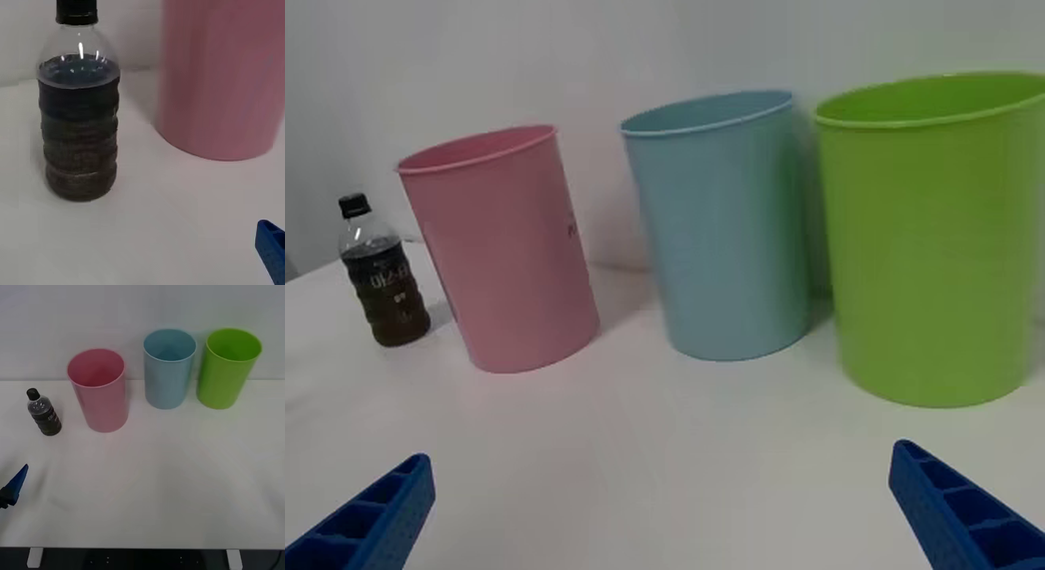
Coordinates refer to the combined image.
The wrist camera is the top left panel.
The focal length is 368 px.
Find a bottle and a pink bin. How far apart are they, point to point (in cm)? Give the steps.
Bottle: at (79, 102), depth: about 28.5 cm
Pink bin: at (244, 37), depth: about 32.8 cm
Gap across the image: about 15.5 cm
Depth gap = 32.8 - 28.5 = 4.3 cm
Total distance = sqrt(gap across the image^2 + depth gap^2) = sqrt(15.5^2 + 4.3^2) = 16.1 cm
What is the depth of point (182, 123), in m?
0.407
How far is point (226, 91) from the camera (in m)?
0.362
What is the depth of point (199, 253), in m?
0.290
